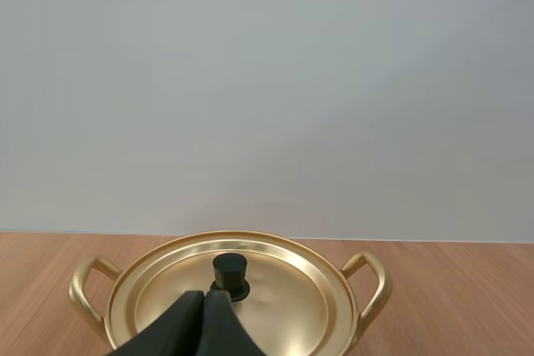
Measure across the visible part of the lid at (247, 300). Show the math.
Physical size ~ 16.7 cm
Opposite edges: (120, 277), (355, 320)
Size in the image = sqrt((355 - 120)**2 + (320 - 277)**2) = 239 px
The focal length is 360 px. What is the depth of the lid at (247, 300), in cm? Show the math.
Depth = focal length * physical size / size in the image = 360 * 16.7 / 239 = 25.2 cm
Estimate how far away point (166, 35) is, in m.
0.341
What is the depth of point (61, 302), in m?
0.336
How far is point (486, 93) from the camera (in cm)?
37.1
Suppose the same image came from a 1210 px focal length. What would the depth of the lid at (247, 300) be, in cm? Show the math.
Depth = focal length * physical size / size in the image = 1210 * 16.7 / 239 = 84.5 cm
